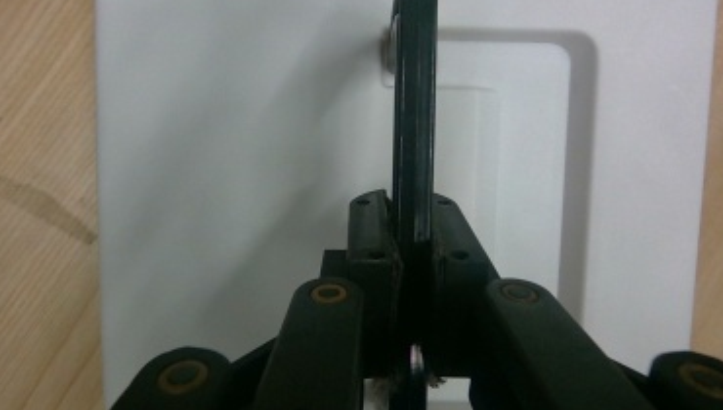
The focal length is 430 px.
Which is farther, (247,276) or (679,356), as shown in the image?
(247,276)

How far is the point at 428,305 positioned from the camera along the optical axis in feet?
0.265

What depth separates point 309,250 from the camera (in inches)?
6.30

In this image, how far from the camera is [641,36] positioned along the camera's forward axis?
16.5 cm

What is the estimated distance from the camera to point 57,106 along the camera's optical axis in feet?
0.496

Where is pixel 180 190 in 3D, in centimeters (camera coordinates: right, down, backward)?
(-6.6, -0.5, -15.6)

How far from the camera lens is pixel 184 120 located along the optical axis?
15.5cm

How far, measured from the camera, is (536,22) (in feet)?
0.533

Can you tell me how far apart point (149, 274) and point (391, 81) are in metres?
0.115

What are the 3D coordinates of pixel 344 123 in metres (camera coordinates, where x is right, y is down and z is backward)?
(-0.006, -0.030, -0.159)

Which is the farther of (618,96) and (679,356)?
(618,96)

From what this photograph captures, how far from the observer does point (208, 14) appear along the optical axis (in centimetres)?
15.4

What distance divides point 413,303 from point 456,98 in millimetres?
100

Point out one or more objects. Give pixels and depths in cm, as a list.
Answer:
- lid (241, 125): 15.6 cm
- handle (411, 116): 8.3 cm

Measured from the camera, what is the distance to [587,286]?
0.165 metres

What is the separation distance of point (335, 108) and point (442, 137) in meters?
0.042

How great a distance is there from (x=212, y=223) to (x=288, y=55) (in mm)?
68

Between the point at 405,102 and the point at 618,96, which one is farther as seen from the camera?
the point at 618,96
